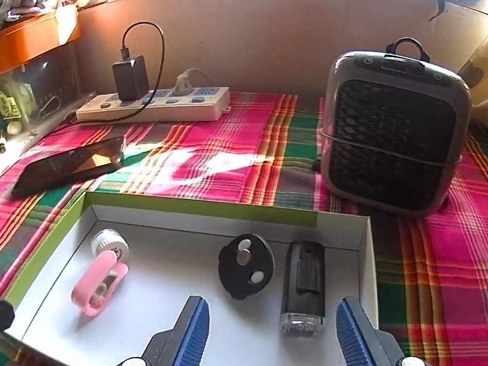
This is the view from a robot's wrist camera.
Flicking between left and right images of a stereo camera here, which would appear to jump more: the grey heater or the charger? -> the grey heater
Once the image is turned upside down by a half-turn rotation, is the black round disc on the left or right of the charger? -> left
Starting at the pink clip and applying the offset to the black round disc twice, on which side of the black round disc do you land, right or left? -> right
